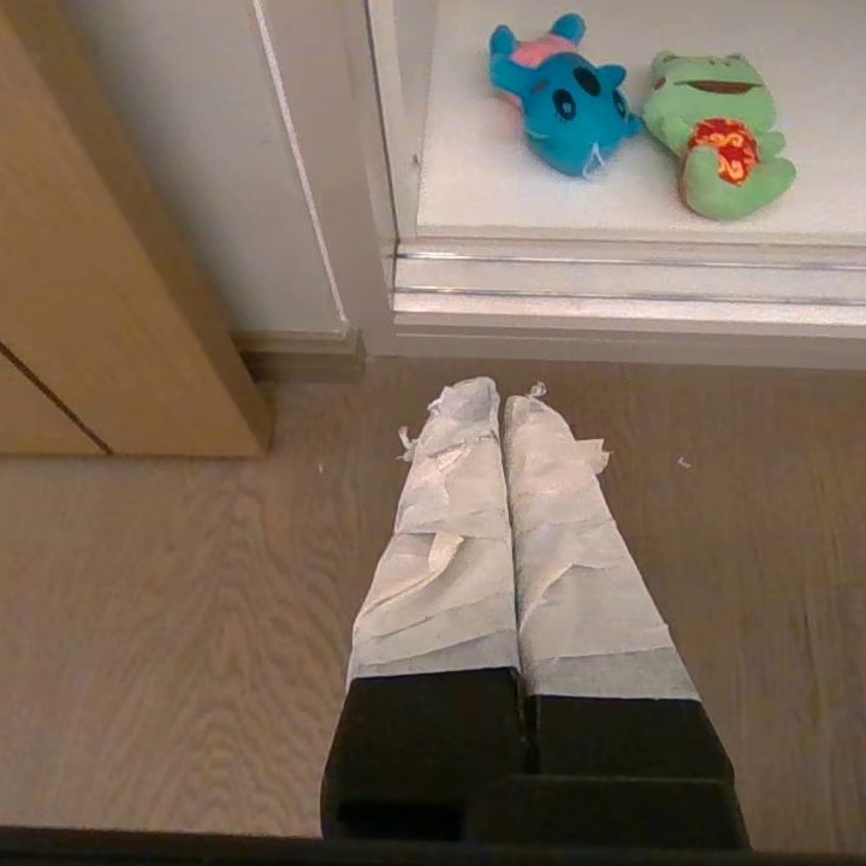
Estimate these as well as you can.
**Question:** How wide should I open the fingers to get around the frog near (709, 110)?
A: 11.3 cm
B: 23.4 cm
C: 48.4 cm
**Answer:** A: 11.3 cm

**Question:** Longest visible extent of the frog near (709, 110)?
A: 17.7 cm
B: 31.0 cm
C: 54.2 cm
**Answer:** A: 17.7 cm

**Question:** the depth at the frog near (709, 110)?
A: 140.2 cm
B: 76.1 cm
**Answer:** B: 76.1 cm

